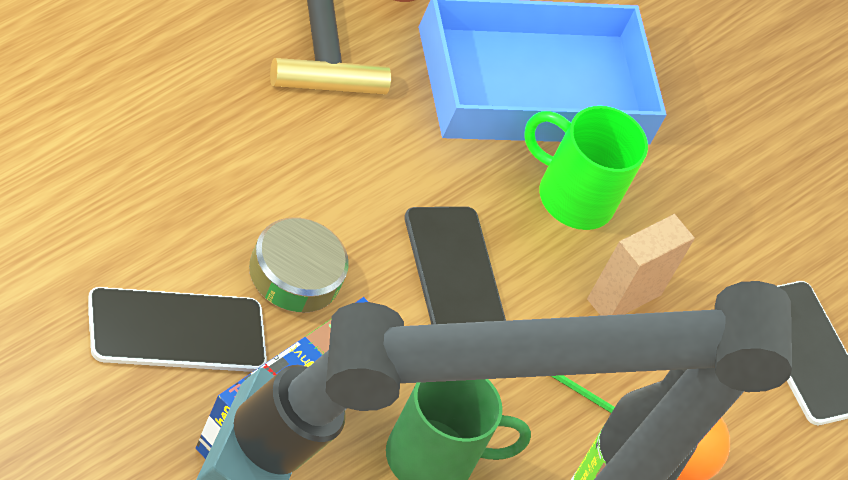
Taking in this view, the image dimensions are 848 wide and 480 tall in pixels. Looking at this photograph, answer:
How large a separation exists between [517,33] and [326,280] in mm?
405

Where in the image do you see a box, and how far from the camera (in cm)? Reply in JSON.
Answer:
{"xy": [641, 267], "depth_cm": 305.5}

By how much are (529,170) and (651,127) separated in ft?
0.43

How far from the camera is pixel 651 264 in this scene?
3.07 meters

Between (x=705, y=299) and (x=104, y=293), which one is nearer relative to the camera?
(x=104, y=293)

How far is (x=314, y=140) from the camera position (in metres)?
3.15

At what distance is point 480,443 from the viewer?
9.524ft

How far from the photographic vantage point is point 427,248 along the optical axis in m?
3.10

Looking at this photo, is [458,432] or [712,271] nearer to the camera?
[458,432]

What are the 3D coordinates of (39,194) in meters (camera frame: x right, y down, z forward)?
(-0.342, -0.040, 3.027)

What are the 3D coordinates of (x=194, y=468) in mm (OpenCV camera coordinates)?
(-196, 195, 2906)

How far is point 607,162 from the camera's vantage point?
3.20m

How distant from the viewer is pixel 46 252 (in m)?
2.99

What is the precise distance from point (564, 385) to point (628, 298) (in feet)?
0.34

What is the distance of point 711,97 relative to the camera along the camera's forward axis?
3.32 m

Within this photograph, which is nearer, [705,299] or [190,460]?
[190,460]

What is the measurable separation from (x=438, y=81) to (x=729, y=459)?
17.98 inches

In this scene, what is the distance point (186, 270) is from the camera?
3.02 metres
